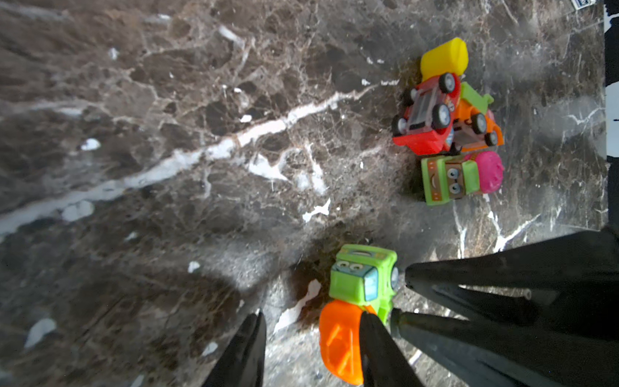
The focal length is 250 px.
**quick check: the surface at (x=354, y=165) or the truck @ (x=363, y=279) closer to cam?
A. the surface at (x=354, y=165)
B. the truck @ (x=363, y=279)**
B

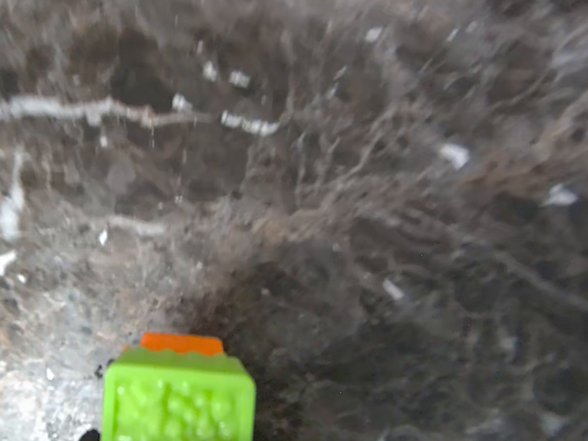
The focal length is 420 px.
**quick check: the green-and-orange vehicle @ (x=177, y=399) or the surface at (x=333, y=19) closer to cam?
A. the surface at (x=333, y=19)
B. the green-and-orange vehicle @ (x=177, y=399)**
B

